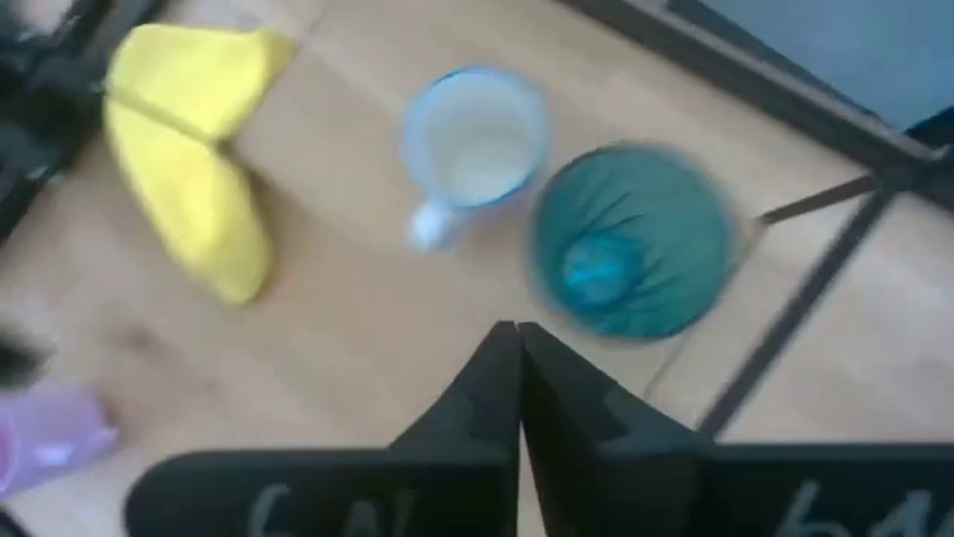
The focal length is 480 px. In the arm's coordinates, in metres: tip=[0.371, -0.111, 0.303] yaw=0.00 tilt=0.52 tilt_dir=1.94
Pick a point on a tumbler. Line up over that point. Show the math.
Tumbler: at (634, 237)
Spot straight below the gripper: (564, 335)
Offset right in the image ≈ 0.057 m
Offset up in the image ≈ 0.076 m
Image right, in the arm's axes = (cos(yaw), sin(yaw)) = (cos(0.00), sin(0.00)) = (1.000, 0.000)
Image up, in the arm's axes = (-sin(yaw), cos(yaw)) = (0.000, 1.000)
Move = offset right × image right + offset up × image up = 0.057 × (1.000, 0.000) + 0.076 × (0.000, 1.000) = (0.057, 0.076) m
New position = tip + move = (0.371, -0.111) + (0.057, 0.076) = (0.428, -0.035) m
Length of the move = √(0.057² + 0.076²) = 0.095 m
Lined up to begin with (within 0.02 m)? 0.095 ≥ 0.02, so no
